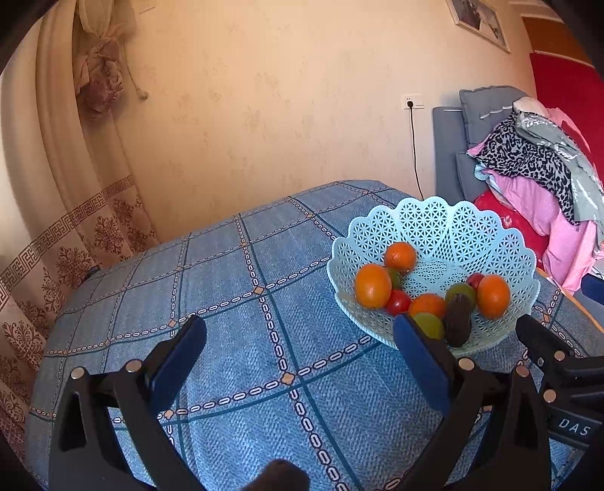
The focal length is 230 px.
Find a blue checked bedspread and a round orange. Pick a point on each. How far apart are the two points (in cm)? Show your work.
Blue checked bedspread: pixel (286, 379), depth ≈ 18.2 cm
Round orange: pixel (372, 282), depth ≈ 19.3 cm
Offset across the image ≈ 11.4 cm
Depth offset = 19.3 - 18.2 = 1.1 cm
Total distance = sqrt(offset across the image^2 + depth offset^2) = sqrt(11.4^2 + 1.1^2) = 11.5 cm
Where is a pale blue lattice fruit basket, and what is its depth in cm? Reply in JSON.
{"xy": [458, 241], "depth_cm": 23.8}
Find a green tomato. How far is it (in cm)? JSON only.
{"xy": [429, 323], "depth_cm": 14.4}
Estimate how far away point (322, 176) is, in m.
1.13
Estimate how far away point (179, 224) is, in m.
1.03
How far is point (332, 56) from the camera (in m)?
0.84
